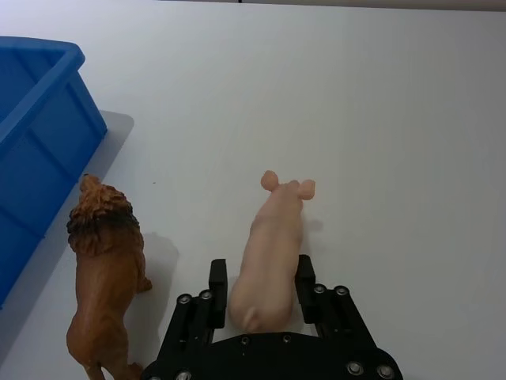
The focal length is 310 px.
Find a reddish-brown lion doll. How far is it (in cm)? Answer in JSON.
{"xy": [103, 277], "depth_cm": 14.2}
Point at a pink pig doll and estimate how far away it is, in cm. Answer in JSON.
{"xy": [273, 253], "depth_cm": 15.8}
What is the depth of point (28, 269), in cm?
19.8
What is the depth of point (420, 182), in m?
0.219
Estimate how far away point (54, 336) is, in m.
0.175
